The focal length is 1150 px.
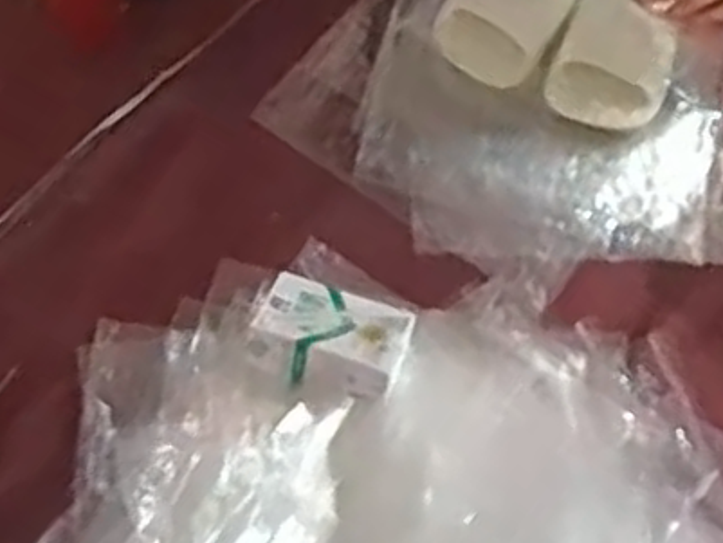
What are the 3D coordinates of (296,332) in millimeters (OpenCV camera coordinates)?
(-45, 43, 808)

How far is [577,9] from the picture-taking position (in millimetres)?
983

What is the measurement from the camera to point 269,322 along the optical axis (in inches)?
32.01

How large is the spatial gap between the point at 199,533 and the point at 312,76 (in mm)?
404

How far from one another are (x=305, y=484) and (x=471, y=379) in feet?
0.44

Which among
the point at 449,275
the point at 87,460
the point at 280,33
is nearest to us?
the point at 87,460

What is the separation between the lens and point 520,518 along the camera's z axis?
2.421 feet

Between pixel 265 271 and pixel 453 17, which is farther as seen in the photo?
pixel 453 17

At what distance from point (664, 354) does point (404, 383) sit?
0.20 meters

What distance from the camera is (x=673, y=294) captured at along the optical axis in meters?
0.91

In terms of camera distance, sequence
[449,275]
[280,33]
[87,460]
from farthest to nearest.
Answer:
1. [280,33]
2. [449,275]
3. [87,460]

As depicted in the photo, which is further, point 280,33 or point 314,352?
point 280,33

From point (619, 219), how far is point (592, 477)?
0.25 m

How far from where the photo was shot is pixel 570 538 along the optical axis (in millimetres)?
735

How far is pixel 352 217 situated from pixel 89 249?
0.20 m

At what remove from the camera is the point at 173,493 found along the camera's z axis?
74.7cm

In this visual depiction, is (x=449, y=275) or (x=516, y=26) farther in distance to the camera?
(x=516, y=26)

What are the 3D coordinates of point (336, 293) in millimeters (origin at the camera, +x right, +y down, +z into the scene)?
(-18, 16, 833)

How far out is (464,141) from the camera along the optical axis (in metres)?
0.96

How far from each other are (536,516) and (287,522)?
167mm

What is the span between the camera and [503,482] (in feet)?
2.48

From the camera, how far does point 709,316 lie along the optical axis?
0.91 metres

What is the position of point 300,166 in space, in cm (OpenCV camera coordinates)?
(-4.9, -8.3, 91.5)
